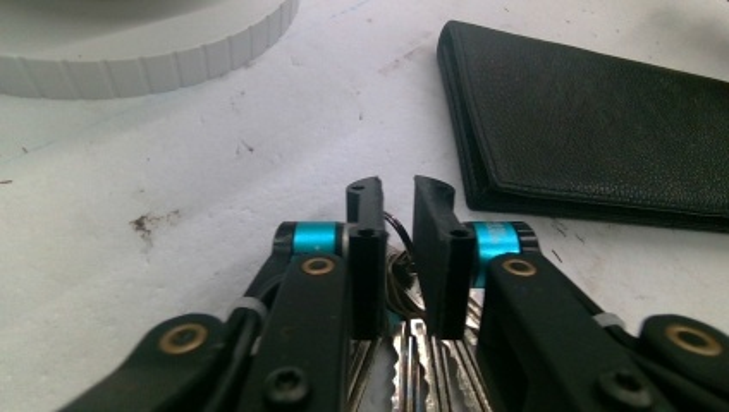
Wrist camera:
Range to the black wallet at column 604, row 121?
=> 16.0 centimetres.
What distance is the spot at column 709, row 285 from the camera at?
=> 15.1 centimetres.
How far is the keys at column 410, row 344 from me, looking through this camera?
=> 9.4 centimetres.
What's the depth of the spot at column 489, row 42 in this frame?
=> 17.1 centimetres.
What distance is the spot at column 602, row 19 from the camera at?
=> 26.5 centimetres.
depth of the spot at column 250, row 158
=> 12.7 centimetres.
